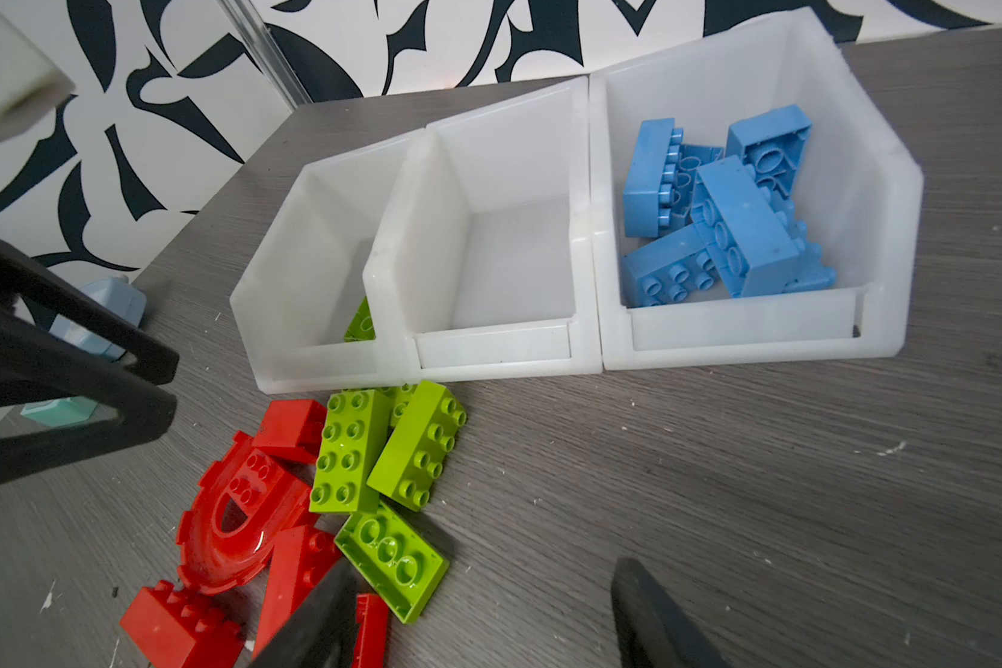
Quick check: width of the lime brick near (354, 436)? Measure in centimetres. Leave out the unit.

3.5

what depth is the blue brick near (767, 139) at
Measure in centimetres. Leave out the unit.

20.4

